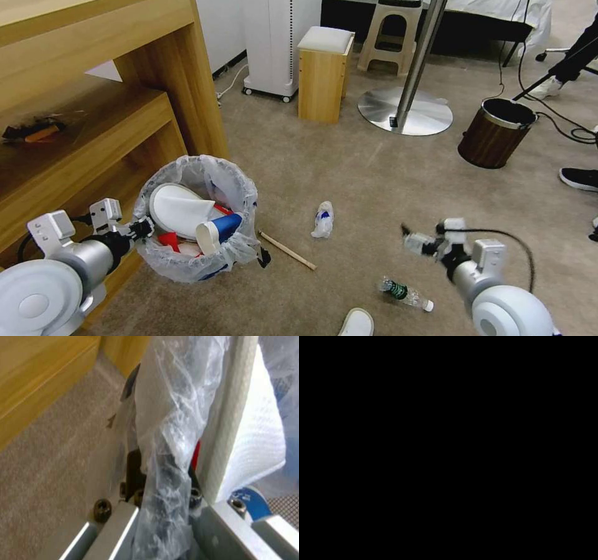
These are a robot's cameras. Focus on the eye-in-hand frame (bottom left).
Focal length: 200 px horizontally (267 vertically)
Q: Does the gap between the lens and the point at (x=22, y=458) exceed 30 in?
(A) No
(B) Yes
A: A
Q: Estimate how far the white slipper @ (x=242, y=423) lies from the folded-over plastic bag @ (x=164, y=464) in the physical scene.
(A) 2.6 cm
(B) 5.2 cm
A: B
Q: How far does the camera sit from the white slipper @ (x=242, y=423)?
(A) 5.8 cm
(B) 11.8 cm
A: B
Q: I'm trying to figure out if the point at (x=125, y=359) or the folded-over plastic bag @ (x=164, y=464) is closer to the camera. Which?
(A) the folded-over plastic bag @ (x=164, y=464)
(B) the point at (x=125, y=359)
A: A
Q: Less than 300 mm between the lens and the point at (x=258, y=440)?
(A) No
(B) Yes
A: B
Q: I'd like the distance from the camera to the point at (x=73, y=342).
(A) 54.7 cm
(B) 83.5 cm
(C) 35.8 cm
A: A
